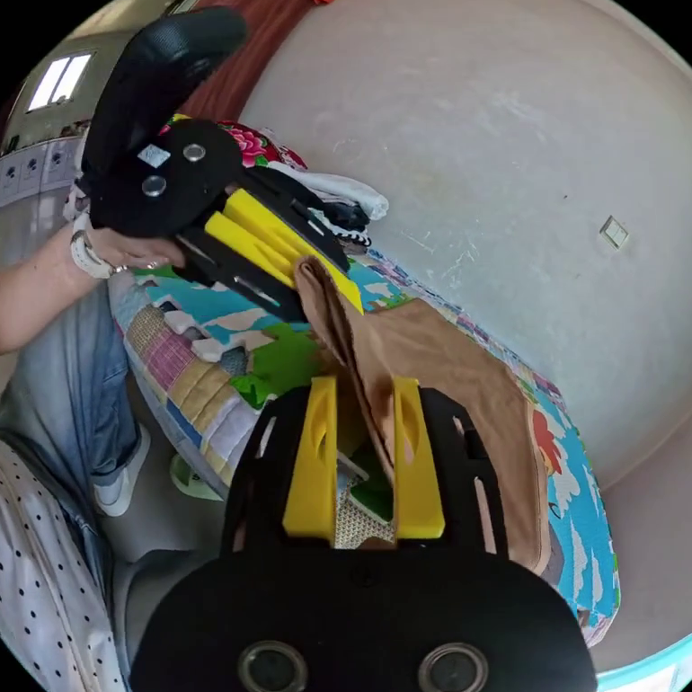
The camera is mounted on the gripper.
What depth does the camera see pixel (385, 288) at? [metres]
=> 0.98 m
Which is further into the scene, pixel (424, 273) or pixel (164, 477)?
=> Pixel (424, 273)
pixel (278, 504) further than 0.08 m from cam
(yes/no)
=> No
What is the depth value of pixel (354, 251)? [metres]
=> 1.26 m
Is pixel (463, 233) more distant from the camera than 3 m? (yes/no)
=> No
